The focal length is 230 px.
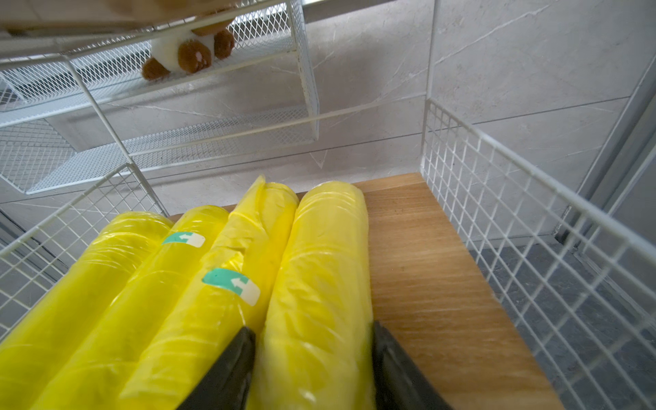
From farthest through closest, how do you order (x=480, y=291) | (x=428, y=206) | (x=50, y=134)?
(x=50, y=134) > (x=428, y=206) > (x=480, y=291)

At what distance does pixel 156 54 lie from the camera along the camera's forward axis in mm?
194

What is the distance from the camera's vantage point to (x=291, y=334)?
7.8 cm

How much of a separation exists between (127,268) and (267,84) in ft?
0.871

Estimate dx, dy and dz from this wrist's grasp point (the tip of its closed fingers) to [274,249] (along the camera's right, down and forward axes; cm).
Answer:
(-2.5, -2.7, 3.9)

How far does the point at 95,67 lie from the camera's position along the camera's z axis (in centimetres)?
30.4

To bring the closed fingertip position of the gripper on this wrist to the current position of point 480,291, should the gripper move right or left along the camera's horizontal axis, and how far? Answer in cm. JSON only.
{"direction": "right", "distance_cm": 9.2}

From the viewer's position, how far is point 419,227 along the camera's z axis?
175 millimetres

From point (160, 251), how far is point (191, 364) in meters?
0.088

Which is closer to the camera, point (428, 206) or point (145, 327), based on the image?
point (145, 327)

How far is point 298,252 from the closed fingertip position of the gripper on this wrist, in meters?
0.035

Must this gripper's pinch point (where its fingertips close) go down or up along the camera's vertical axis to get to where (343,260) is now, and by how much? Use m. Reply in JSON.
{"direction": "up", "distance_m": 0.027}

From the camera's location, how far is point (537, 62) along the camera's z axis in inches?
11.66

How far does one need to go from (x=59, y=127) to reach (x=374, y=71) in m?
0.505

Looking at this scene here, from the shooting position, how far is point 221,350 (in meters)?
0.091

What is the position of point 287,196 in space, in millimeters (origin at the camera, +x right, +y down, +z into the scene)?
(-21, -6, 173)

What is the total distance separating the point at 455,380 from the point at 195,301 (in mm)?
121

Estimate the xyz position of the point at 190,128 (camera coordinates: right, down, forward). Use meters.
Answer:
(-0.194, -0.110, 0.354)

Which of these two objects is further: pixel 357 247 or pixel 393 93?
pixel 393 93

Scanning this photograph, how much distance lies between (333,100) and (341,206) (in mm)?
238

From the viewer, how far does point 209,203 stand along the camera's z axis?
44.7 centimetres

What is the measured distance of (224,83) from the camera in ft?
1.058

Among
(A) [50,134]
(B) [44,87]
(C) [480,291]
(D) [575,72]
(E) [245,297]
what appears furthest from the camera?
(A) [50,134]

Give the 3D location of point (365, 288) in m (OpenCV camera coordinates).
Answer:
(0.022, 0.035, 0.103)

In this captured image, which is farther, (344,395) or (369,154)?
(369,154)

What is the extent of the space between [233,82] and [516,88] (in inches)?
15.40

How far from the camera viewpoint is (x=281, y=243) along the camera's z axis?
140 mm
